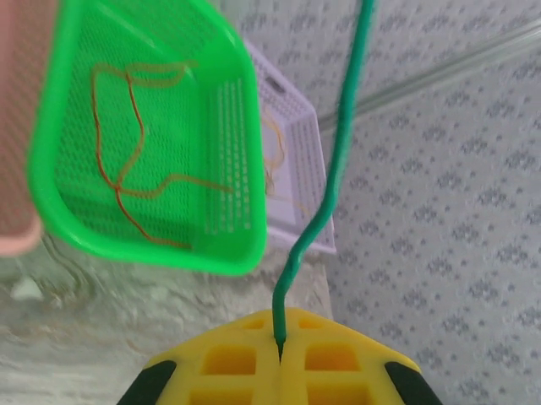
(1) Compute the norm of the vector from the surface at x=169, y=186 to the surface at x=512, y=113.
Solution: 0.681 metres.
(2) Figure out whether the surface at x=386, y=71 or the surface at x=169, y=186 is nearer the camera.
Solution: The surface at x=169, y=186.
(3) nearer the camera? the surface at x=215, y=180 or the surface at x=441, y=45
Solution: The surface at x=215, y=180.
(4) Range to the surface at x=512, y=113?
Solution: 0.664 metres.
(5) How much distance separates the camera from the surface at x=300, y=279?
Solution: 0.652 metres.
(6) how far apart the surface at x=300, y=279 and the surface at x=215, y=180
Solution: 0.292 metres.
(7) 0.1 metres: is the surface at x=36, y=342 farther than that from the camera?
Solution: Yes.
